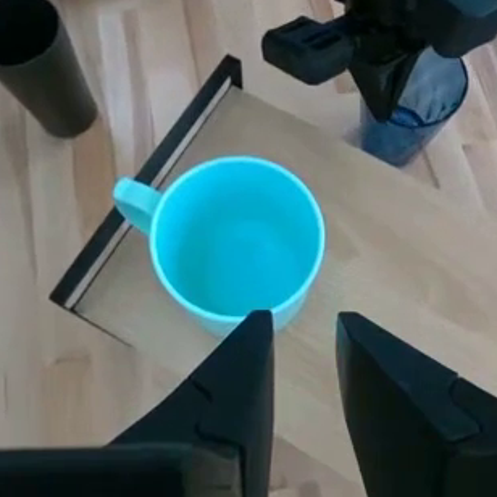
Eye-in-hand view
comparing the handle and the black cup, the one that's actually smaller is the handle.
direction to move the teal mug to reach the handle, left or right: left
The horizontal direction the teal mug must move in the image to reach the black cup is left.
